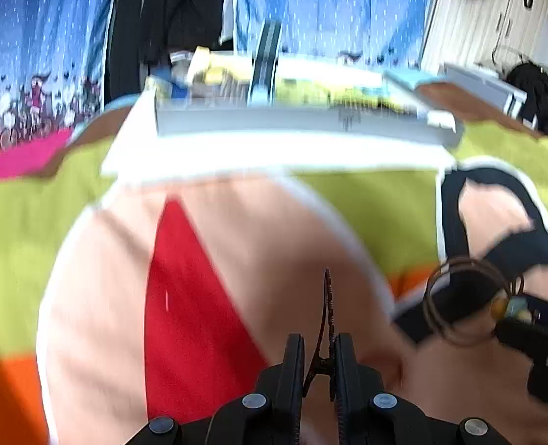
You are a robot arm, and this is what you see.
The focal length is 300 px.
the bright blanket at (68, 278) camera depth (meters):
0.17
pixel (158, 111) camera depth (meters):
0.25
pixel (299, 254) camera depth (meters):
0.22
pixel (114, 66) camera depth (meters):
0.77
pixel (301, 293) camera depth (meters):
0.21
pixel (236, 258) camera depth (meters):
0.22
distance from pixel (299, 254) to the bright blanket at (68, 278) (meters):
0.17
